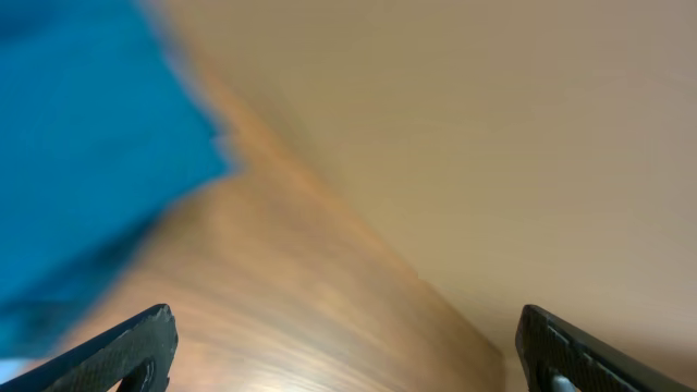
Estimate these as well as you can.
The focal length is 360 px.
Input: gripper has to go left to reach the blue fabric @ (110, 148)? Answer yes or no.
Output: yes
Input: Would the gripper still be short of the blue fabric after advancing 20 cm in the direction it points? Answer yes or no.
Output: no
